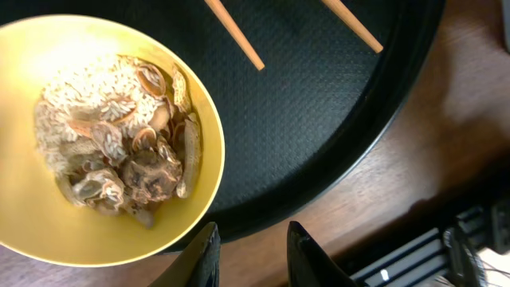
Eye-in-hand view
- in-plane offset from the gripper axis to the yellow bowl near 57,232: 10.8 cm left and 3.4 cm down
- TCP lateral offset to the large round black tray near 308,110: 4.0 cm right
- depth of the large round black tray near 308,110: 19.2 cm
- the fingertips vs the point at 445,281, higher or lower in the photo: higher
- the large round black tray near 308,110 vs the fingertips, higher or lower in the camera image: higher
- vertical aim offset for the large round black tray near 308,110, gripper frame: 1.0 cm up
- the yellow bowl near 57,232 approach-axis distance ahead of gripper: 3.4 cm
